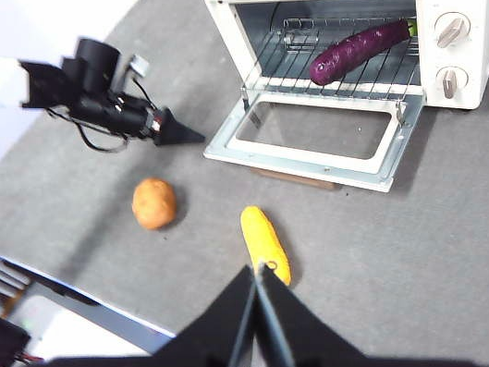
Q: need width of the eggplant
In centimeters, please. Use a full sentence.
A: Width-wise, the eggplant comes in at 4.2 centimetres.
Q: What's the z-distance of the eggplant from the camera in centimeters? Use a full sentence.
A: The eggplant is at a depth of 55.2 centimetres.
